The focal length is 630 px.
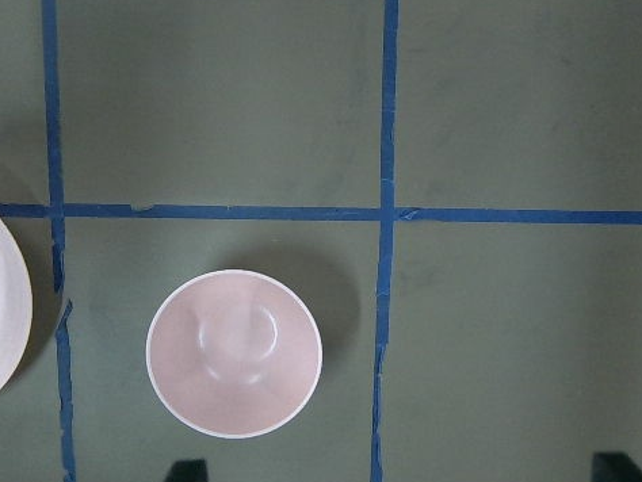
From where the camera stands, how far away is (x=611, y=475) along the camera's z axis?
132 mm

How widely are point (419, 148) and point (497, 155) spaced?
0.059 metres

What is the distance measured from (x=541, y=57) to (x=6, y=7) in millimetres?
385

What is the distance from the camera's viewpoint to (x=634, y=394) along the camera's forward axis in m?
0.493

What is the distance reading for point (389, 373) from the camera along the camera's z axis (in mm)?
494

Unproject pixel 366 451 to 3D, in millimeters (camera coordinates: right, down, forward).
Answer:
(37, 169, 504)

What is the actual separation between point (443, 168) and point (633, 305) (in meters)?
0.186

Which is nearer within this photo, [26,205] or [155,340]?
[155,340]

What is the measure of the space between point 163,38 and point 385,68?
16.1cm

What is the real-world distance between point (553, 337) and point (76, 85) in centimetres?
40.6

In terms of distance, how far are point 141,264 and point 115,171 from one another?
0.072m

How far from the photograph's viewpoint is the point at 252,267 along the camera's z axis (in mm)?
484

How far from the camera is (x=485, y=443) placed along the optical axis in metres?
0.501

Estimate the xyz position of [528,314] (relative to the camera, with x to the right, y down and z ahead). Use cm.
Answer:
(16.2, 5.8, 48.4)

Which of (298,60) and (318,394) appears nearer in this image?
(298,60)

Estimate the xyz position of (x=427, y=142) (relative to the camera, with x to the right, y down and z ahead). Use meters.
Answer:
(0.079, -0.073, 0.465)

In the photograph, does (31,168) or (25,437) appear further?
(25,437)

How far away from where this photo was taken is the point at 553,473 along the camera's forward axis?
0.504 metres

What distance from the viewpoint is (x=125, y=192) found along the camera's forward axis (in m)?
0.474

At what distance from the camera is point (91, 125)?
0.466 meters

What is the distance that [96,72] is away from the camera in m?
0.461
